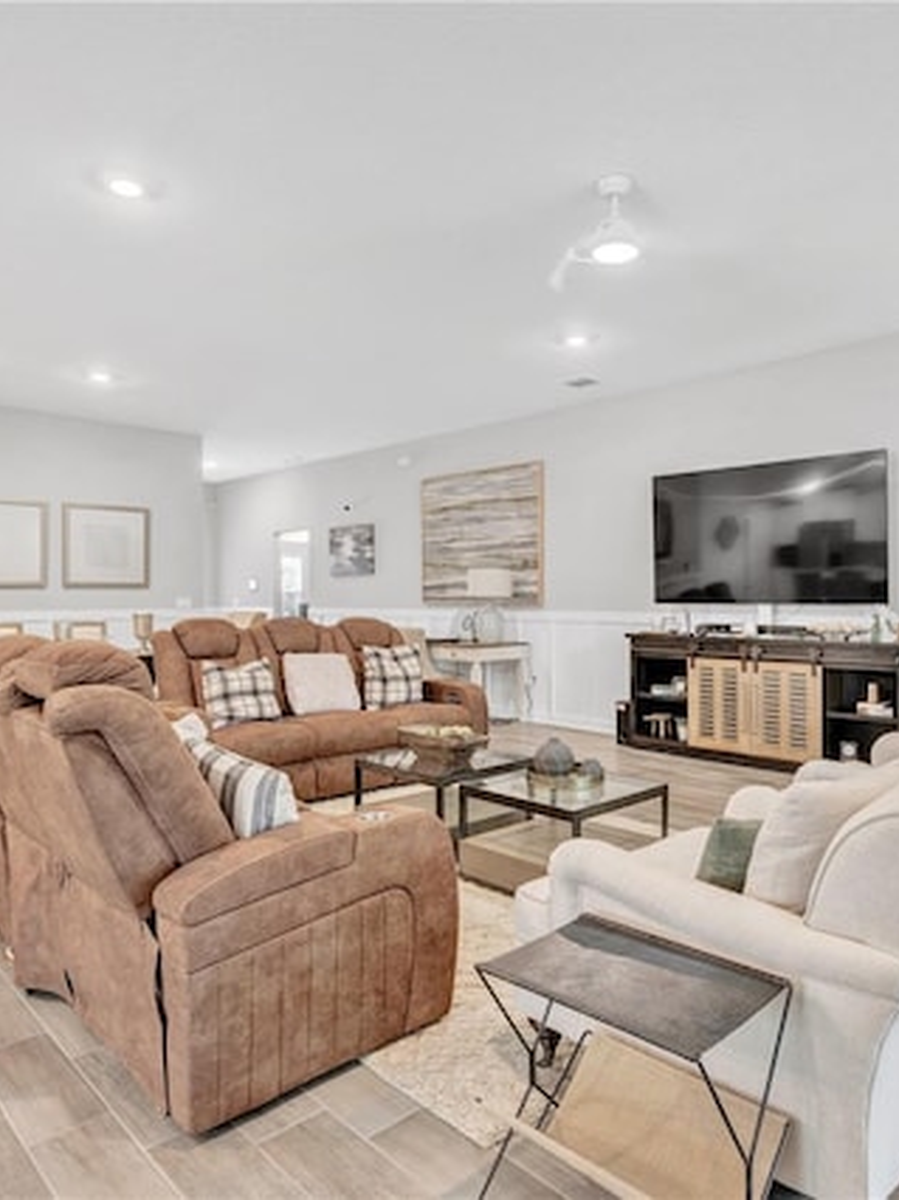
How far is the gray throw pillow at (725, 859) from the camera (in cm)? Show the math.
Endpoints: (737, 818), (718, 887)
Actual span ≈ 15.4 cm
Span in the image = sqrt((737 - 718)^2 + (887 - 818)^2) = 72 px
Focal length ≈ 850 px
Distance = focal length * actual span / span in the image = 850 * 15.4 / 72 = 181.8 cm
